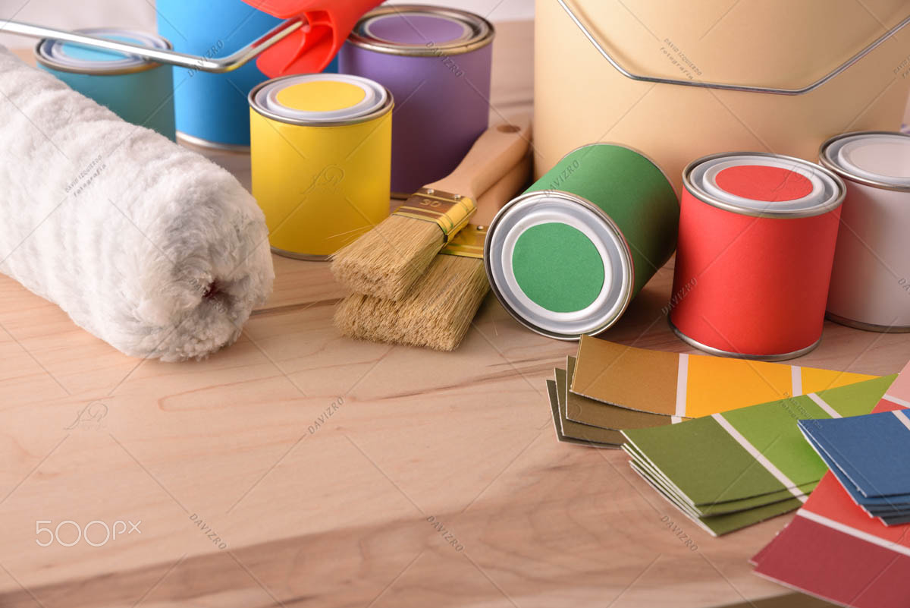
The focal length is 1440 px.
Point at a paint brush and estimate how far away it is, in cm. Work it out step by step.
Location: (429, 216)
Edges: (351, 289), (529, 124)
Size in the image = sqrt((529 - 351)^2 + (289 - 124)^2) = 243 px
Actual size: about 12.5 cm
Depth = focal length * actual size / size in the image = 1440 * 12.5 / 243 = 74.1 cm
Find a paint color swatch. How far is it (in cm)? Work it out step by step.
Location: (690, 379)
Edges: (575, 377), (875, 377)
Size in the image = 875 - 575 = 300 px
Actual size: about 14.0 cm
Depth = focal length * actual size / size in the image = 1440 * 14.0 / 300 = 67.2 cm
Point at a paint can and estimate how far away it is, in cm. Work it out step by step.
Location: (754, 254)
Edges: (740, 356), (769, 154)
Size in the image = sqrt((769 - 740)^2 + (356 - 154)^2) = 204 px
Actual size: about 9.7 cm
Depth = focal length * actual size / size in the image = 1440 * 9.7 / 204 = 68.5 cm
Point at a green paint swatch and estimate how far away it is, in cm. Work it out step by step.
Location: (729, 460)
Edges: (652, 484), (892, 380)
Size in the image = sqrt((892 - 652)^2 + (484 - 380)^2) = 262 px
Actual size: about 11.3 cm
Depth = focal length * actual size / size in the image = 1440 * 11.3 / 262 = 62.1 cm
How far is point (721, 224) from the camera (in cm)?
67.6
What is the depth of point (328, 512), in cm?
60.4
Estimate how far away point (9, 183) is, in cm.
68.8
